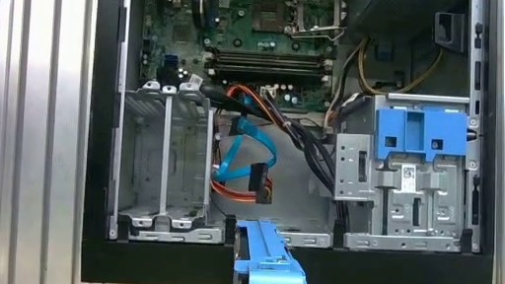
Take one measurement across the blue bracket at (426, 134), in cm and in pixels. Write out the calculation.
Actual size ≈ 8.2 cm
Endpoints: (376, 134), (466, 134)
Size in pixels = 466 - 376 = 90 px
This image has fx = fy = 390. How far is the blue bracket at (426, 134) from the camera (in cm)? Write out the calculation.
Distance from the camera = focal length · actual size / size in pixels = 390 · 8.2 / 90 = 35.5 cm
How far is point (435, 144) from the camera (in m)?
0.351
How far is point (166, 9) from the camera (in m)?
0.495
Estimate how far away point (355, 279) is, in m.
0.336
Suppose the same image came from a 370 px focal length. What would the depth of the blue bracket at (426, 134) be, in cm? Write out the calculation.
Distance from the camera = focal length · actual size / size in pixels = 370 · 8.2 / 90 = 33.7 cm
